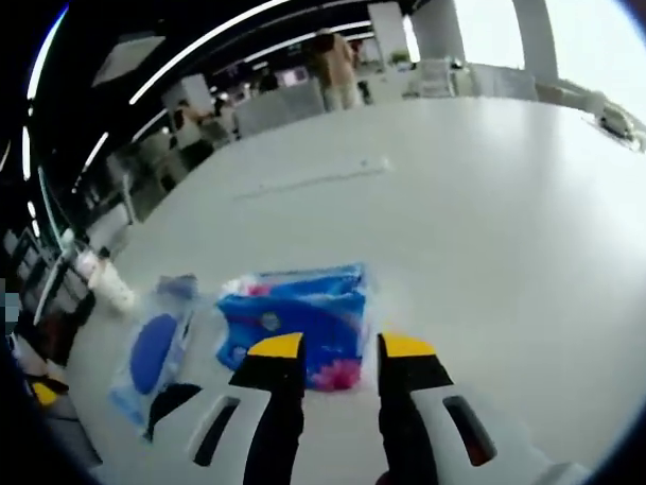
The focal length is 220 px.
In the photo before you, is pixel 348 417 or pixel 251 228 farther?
pixel 251 228

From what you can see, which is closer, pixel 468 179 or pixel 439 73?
pixel 468 179

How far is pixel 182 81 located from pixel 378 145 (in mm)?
3942

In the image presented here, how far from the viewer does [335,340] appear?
149 mm

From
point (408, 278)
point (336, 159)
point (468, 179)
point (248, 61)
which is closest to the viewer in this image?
point (408, 278)

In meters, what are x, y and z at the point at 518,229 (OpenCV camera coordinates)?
(0.206, -0.011, 0.172)

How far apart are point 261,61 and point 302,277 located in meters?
3.509

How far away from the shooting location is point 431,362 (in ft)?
0.244

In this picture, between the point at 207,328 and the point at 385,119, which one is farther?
the point at 385,119

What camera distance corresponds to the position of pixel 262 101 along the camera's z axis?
89.2 cm

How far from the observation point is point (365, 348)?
13.8 centimetres

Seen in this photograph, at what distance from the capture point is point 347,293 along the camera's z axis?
0.153 meters

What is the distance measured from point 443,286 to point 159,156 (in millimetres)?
4491

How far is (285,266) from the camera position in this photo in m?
0.238

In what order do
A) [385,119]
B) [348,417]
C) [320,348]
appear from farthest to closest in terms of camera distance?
[385,119] → [320,348] → [348,417]

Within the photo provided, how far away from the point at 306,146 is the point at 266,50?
322.5 centimetres

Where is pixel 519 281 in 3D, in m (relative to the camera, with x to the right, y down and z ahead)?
(0.168, 0.036, 0.137)

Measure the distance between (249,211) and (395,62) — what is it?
337.0cm

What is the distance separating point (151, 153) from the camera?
2974mm

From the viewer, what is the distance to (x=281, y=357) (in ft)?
0.267

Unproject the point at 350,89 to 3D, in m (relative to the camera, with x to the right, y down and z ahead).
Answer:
(0.292, -1.700, 2.081)

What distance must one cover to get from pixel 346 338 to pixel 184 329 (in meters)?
0.176

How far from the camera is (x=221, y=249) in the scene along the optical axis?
300 mm
